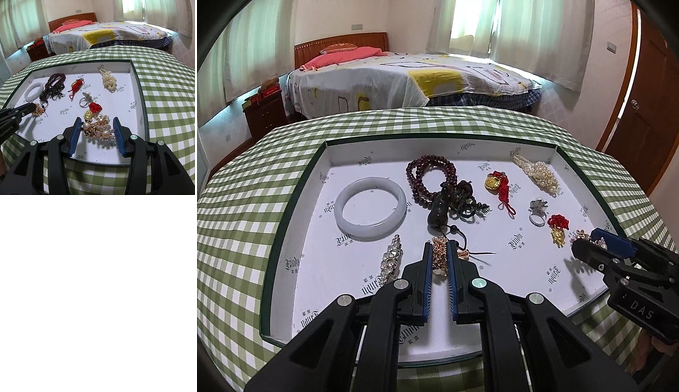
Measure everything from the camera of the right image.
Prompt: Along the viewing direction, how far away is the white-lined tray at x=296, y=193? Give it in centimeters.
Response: 12.7 cm.

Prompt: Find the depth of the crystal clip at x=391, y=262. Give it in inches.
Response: 4.9 in.

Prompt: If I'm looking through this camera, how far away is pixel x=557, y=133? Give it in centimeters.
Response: 43.9 cm.

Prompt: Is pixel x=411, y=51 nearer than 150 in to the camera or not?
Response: Yes.

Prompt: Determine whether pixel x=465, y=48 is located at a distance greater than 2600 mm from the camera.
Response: No.

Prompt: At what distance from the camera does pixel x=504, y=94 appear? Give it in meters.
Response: 0.809 m.

